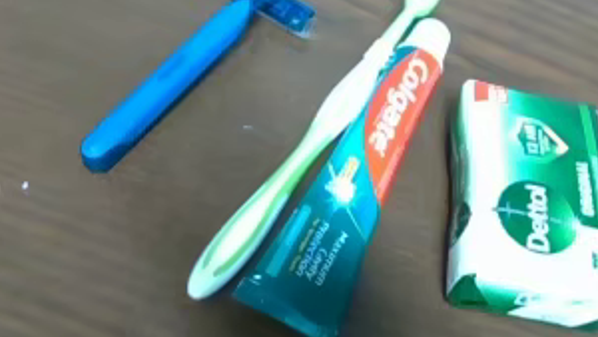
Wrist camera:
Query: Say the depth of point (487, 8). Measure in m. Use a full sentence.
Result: Along the camera's viewing axis, point (487, 8) is 0.313 m out.
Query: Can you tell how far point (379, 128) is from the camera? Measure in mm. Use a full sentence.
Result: From where the picture was taken, point (379, 128) is about 230 mm away.
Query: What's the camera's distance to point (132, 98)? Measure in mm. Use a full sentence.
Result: Point (132, 98) appears at a camera distance of 230 mm.
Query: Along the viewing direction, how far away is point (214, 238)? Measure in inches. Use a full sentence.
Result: From where the picture was taken, point (214, 238) is about 8.6 in away.
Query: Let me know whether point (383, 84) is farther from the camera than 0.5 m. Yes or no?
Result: No
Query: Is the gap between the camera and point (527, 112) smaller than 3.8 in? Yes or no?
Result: No
